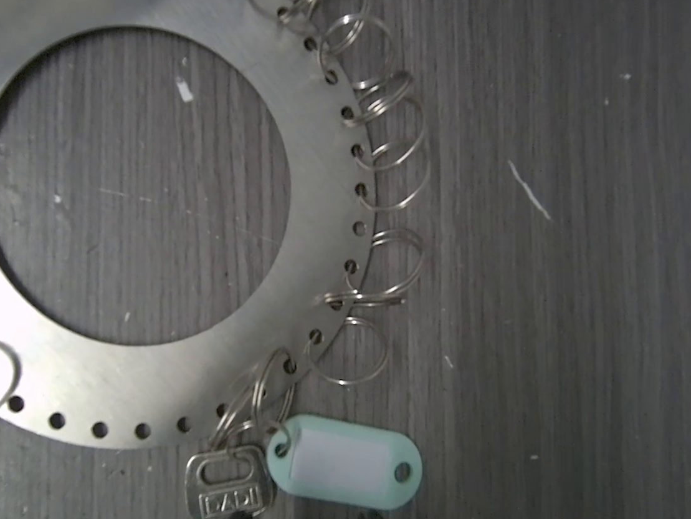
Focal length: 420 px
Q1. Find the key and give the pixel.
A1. x=230, y=491

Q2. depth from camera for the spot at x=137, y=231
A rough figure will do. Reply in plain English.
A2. The camera is 5 in from the spot at x=137, y=231.

